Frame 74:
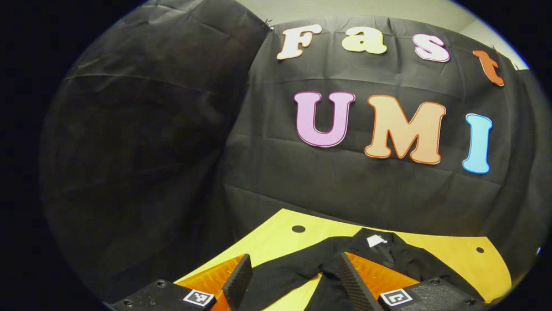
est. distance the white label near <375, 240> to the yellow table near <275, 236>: 34.2 cm
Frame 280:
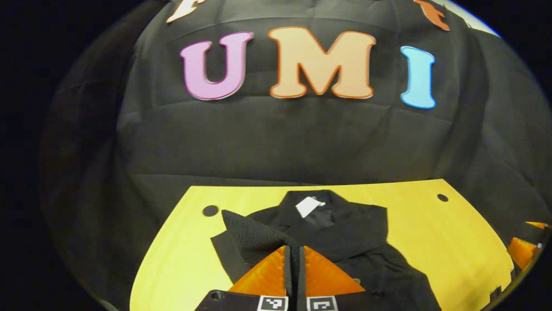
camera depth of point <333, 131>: 52.6 cm
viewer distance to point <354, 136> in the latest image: 51.8 cm
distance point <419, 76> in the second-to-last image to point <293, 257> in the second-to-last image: 92.0 cm
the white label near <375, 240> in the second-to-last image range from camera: 43.8 cm
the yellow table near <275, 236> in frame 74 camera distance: 52.5 cm
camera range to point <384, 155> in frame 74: 58.9 cm
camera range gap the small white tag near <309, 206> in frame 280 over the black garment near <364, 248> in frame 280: 15.6 cm
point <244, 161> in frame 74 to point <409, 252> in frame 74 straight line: 88.5 cm
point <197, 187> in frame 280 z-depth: 55.8 cm
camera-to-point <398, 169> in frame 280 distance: 52.5 cm
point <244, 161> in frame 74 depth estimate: 95.3 cm
